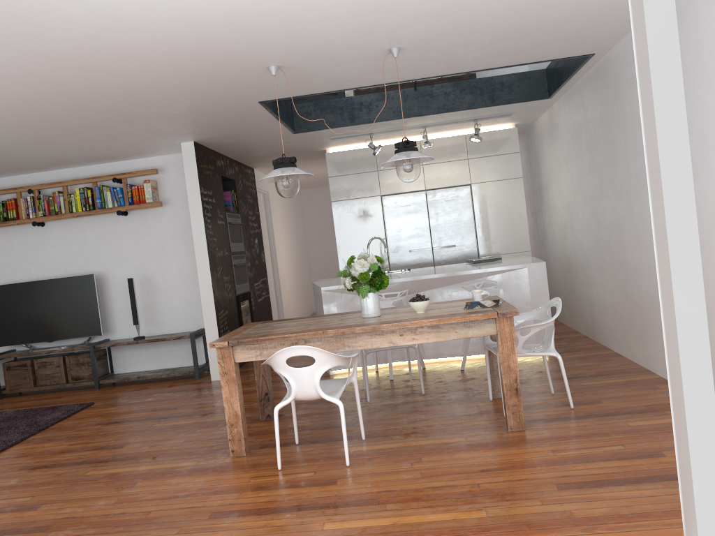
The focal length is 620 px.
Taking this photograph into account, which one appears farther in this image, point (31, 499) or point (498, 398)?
point (498, 398)

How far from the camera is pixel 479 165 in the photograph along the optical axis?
25.1 feet

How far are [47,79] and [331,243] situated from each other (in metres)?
8.71

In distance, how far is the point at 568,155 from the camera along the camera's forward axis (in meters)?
6.41

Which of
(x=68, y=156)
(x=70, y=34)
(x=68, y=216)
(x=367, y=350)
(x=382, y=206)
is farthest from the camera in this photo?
(x=382, y=206)

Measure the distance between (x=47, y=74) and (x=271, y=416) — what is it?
9.10 ft

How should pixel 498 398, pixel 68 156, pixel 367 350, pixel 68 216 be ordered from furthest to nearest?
pixel 68 216
pixel 68 156
pixel 367 350
pixel 498 398

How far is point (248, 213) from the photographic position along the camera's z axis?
27.1ft

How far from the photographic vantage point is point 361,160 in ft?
25.5

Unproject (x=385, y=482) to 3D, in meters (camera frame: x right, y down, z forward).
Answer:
(0.14, 1.10, 3.18)

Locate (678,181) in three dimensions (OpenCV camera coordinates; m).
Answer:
(0.92, -0.25, 1.78)

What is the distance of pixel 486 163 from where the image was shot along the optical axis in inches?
301

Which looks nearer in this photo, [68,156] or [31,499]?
[31,499]

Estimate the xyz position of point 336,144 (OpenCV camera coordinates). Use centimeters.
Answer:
(-26, -153, 763)

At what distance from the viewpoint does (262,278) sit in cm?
859

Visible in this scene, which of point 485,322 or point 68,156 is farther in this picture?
point 68,156

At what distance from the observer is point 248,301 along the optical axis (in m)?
7.72

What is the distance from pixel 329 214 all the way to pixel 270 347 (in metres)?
8.76

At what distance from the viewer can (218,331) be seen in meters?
6.49

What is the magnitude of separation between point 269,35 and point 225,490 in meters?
2.58

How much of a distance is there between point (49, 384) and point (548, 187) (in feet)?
20.3

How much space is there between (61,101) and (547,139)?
5146mm

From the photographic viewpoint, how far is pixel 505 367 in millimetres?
3720
